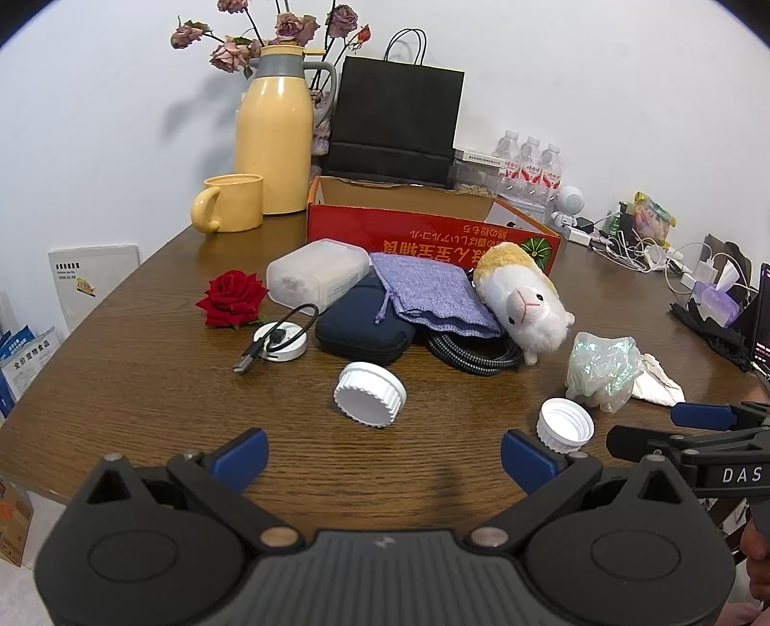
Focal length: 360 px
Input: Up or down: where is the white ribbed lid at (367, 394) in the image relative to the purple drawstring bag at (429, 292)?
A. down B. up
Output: A
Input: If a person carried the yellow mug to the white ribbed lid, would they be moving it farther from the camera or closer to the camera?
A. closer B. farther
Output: A
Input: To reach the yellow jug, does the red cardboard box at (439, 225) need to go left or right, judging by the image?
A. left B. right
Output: A
